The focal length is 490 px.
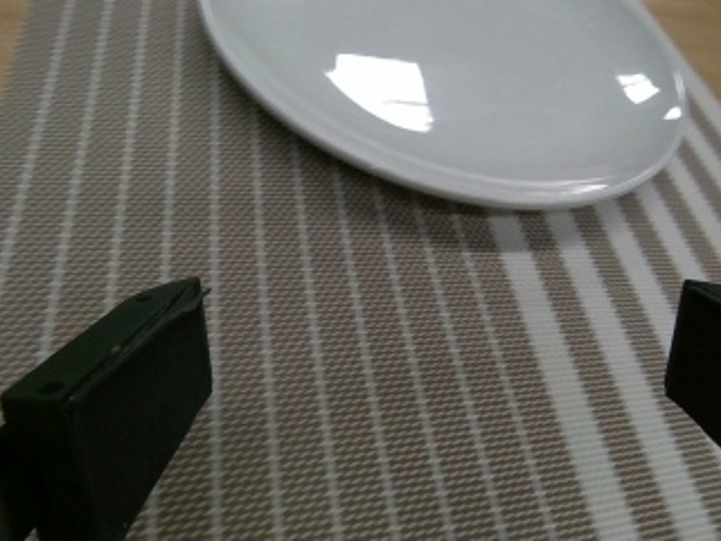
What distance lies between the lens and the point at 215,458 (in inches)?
4.45

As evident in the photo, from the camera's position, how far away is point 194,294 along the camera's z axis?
3.26 inches

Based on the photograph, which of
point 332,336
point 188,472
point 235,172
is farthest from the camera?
point 235,172

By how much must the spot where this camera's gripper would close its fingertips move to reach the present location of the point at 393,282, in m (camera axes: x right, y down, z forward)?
(-0.008, -0.004, 0.033)

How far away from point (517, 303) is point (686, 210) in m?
0.10

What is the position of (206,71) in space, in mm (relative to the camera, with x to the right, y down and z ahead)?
(-56, -72, 181)

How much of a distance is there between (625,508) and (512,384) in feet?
0.13

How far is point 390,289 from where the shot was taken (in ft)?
0.47

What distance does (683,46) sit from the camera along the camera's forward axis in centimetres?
25.8

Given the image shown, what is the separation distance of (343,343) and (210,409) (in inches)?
1.44

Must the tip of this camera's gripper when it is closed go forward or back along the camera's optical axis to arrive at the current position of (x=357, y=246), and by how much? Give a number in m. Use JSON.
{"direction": "forward", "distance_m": 0.038}

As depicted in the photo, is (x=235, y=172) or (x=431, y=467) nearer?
(x=431, y=467)

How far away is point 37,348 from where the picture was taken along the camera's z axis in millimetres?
121

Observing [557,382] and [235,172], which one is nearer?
[557,382]

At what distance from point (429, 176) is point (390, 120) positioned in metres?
0.04

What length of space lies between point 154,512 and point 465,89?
0.592 feet

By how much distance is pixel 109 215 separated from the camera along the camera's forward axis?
143 mm

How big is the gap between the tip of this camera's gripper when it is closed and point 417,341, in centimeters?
2.7

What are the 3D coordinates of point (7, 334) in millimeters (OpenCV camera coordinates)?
(-83, 15, 121)

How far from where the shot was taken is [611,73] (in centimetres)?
21.1

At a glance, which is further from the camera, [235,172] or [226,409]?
[235,172]

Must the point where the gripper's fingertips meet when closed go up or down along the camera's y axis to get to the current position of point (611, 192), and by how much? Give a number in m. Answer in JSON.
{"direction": "up", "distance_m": 0.033}

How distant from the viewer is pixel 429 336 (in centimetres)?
13.7

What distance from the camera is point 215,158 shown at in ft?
0.52

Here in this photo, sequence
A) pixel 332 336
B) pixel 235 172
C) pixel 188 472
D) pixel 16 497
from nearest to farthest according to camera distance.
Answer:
pixel 16 497 < pixel 188 472 < pixel 332 336 < pixel 235 172

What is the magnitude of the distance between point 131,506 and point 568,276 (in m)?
0.14

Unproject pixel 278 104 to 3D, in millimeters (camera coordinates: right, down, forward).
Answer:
(-25, -50, 150)
